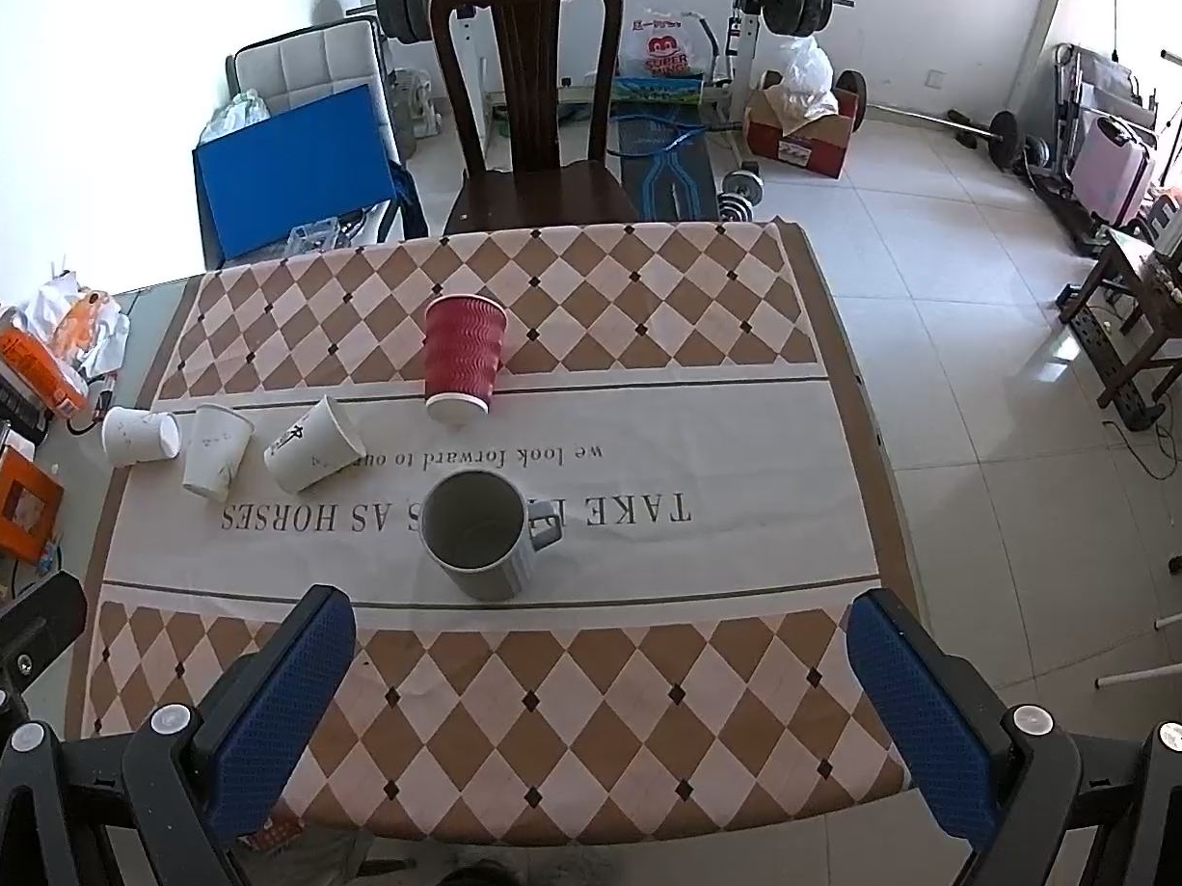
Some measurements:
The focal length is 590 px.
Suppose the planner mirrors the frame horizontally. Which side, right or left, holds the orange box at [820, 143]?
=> left
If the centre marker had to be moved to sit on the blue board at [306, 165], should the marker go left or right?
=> left
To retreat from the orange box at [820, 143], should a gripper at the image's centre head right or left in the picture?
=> left
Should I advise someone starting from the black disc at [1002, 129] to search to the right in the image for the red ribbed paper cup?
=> no
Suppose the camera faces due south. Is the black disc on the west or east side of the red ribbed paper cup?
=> west
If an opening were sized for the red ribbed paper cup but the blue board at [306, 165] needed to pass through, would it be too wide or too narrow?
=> too narrow
